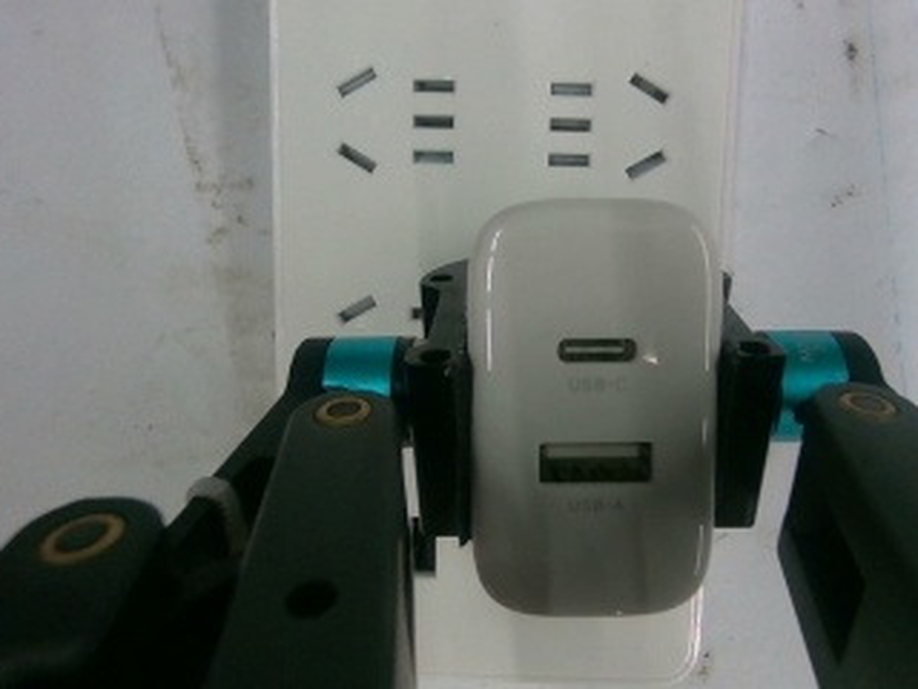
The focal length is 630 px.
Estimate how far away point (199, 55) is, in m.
0.142
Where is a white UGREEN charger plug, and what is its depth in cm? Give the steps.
Pixel: (592, 271)
Edges: (595, 202), (595, 612)
Span in the image = 612 − 202 = 410 px
Actual span ≈ 6.0 cm
Distance from the camera = focal length × actual span ÷ span in the image = 630 × 6.0 ÷ 410 = 9.2 cm
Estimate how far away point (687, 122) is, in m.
0.114
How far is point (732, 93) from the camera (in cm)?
11.3
